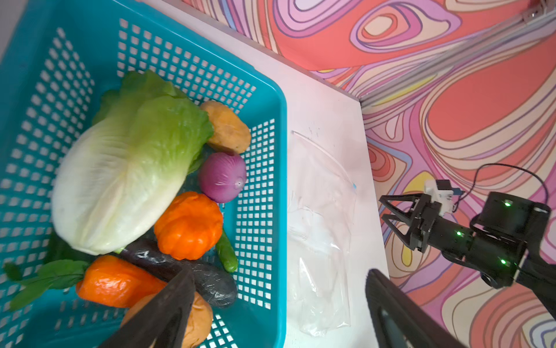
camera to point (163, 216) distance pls 22.2 cm
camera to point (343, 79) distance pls 64.8 cm
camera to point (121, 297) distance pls 20.2 cm
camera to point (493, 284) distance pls 31.5 cm
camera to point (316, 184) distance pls 48.5 cm
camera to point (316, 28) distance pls 46.3 cm
